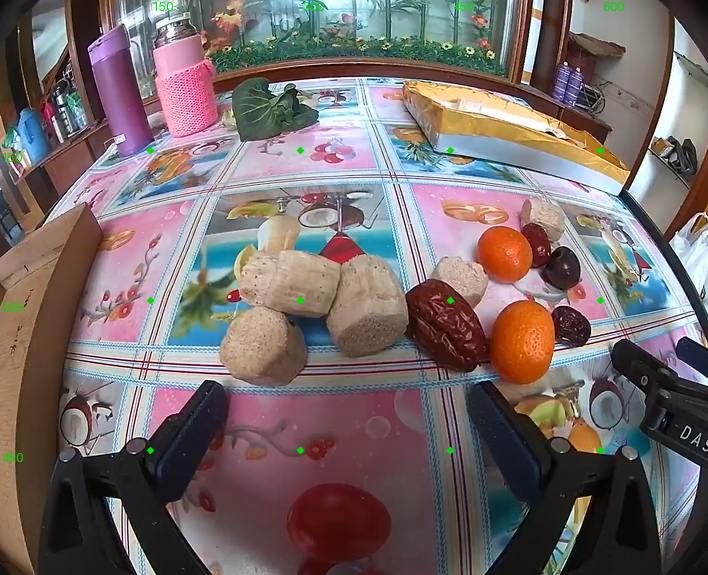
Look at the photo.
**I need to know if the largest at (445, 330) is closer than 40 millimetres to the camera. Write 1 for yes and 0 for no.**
0

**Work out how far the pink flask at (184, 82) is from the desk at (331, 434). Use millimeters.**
412 millimetres

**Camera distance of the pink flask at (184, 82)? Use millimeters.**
251 millimetres

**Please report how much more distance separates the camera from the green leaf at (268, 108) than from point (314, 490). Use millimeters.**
196 millimetres

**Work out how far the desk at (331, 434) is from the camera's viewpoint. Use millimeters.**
101 millimetres

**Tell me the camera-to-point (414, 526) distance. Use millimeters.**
77 millimetres

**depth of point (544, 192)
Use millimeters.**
220 millimetres

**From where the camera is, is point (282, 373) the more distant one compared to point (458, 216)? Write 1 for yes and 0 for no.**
0

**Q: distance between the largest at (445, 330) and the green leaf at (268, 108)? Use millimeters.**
300 millimetres

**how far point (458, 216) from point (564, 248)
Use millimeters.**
77 millimetres

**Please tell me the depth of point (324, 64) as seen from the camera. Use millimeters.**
879 millimetres

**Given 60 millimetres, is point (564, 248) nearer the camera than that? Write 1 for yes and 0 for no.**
0

